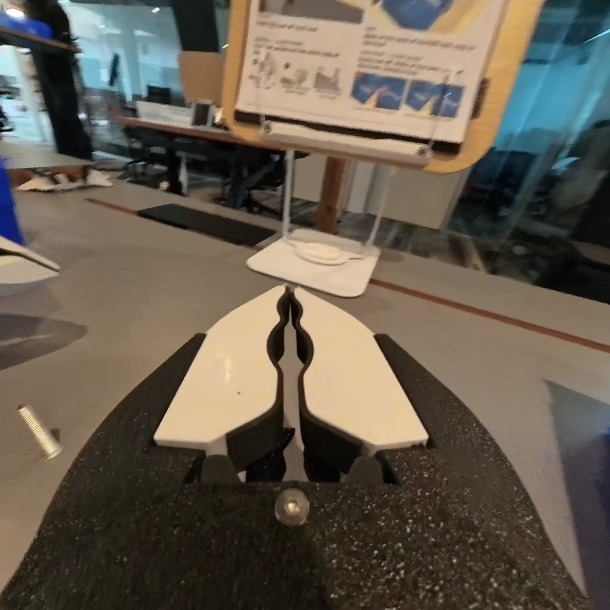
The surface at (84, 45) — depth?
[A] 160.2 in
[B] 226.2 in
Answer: A
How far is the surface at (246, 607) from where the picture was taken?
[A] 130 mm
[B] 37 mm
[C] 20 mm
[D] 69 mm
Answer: B
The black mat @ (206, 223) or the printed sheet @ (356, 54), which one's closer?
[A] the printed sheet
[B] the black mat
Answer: A
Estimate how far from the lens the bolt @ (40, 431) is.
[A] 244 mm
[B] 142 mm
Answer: B
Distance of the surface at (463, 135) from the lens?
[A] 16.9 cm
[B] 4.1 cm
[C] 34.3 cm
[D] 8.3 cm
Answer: C
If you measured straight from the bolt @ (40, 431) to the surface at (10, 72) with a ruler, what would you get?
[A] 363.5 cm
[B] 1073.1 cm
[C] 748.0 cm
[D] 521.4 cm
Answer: C
